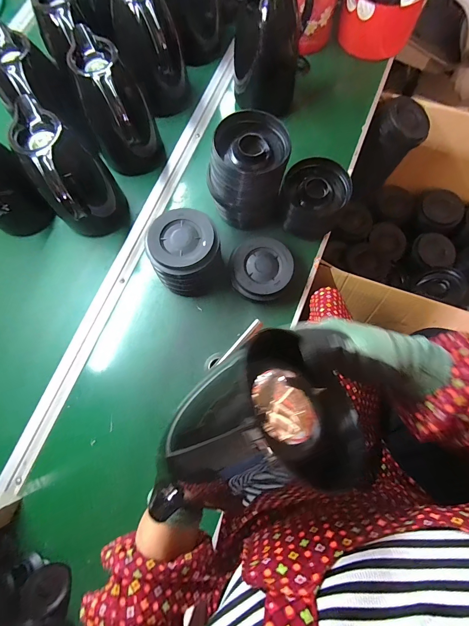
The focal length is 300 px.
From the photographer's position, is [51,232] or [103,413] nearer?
[103,413]

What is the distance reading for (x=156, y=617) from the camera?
281 millimetres

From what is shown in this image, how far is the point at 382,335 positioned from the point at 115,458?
0.467 metres

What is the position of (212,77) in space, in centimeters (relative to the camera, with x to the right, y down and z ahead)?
(-5.2, -55.4, 70.2)

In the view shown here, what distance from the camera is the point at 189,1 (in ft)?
2.143

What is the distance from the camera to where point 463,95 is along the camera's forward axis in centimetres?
108.4

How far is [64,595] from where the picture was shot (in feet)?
1.480

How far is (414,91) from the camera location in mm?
1357

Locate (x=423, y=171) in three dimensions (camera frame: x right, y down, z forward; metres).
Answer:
(0.566, -0.423, 0.889)

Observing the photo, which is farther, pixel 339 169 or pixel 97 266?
pixel 97 266

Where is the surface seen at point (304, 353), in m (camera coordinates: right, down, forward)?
(0.059, 0.034, 0.249)

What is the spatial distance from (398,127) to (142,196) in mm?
605

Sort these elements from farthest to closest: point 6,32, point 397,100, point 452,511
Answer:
point 397,100 > point 6,32 > point 452,511

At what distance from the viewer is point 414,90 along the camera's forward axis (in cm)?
135.4

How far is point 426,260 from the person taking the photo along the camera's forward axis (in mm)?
867

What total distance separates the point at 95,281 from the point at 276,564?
22.12 inches

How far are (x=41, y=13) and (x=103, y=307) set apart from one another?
0.514 metres

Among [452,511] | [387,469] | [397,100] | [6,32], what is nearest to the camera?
[452,511]

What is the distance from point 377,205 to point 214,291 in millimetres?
609

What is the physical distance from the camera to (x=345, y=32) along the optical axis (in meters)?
0.707

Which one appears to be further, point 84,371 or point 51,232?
point 51,232

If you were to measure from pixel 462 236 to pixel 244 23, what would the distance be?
798 millimetres

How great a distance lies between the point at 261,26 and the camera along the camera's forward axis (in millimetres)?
526
